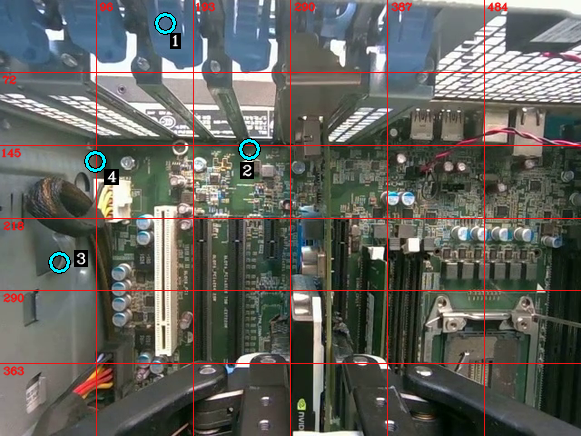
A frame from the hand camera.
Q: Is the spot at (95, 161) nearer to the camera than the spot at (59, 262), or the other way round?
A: The spot at (59, 262).
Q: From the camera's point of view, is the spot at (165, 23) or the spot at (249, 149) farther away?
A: Probably the spot at (249, 149).
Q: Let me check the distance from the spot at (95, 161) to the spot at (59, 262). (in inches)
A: About 2.5 inches, straight-line.
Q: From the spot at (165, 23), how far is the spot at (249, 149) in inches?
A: Roughly 4.9 inches in a straight line.
